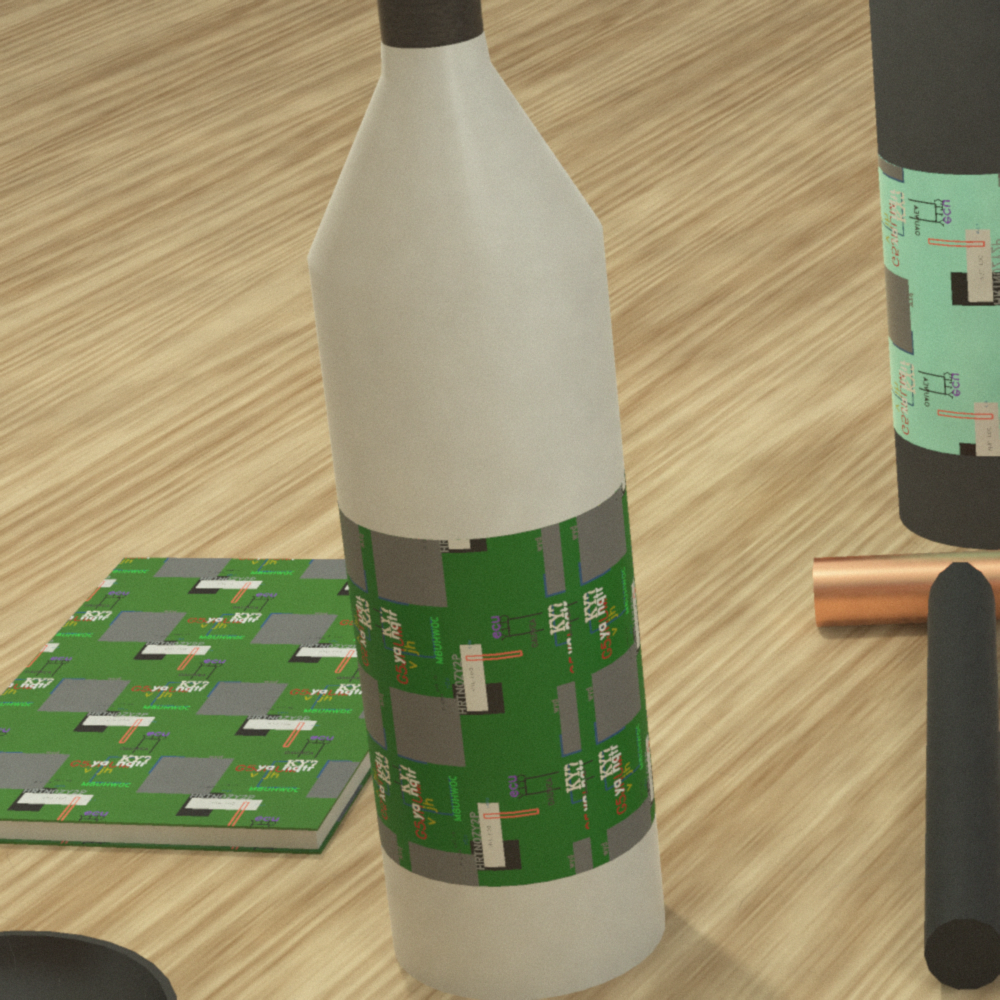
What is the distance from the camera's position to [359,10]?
2326mm

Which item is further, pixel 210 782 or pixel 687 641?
pixel 687 641

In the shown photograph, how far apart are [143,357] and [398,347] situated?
0.715 meters

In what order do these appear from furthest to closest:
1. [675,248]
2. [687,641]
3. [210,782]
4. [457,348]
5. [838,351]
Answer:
[675,248] → [838,351] → [687,641] → [210,782] → [457,348]

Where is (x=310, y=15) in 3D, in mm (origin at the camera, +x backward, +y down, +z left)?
(-2326, -338, 132)

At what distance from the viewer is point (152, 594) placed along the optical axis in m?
1.344

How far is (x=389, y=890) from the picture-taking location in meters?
1.055

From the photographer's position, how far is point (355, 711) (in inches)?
48.03

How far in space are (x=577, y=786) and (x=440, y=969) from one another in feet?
0.256

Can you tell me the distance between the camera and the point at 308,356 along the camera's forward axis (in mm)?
1635

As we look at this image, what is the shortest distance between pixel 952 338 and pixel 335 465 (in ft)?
1.232

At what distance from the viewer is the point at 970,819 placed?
1061 millimetres

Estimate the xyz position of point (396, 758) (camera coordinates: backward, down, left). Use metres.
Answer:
(-1.020, 0.079, 0.032)

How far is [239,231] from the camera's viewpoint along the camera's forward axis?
184.8 cm

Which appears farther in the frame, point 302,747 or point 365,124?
point 302,747

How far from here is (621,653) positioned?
1.014 m

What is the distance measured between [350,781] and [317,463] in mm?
341
